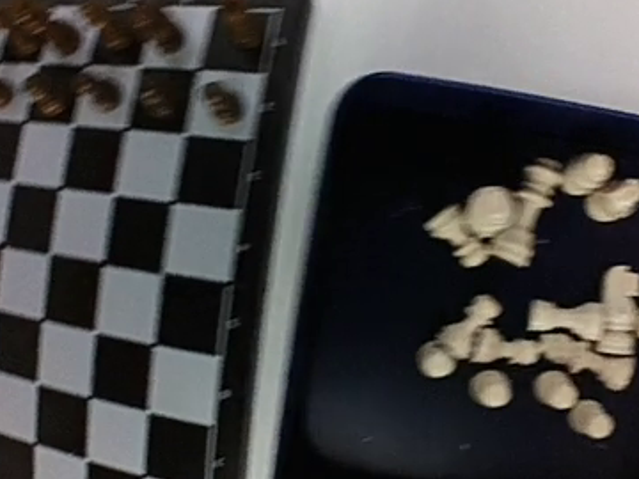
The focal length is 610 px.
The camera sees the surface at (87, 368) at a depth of 27.5 centimetres.
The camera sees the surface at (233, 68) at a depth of 27.5 centimetres.
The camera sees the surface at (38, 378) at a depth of 27.9 centimetres.
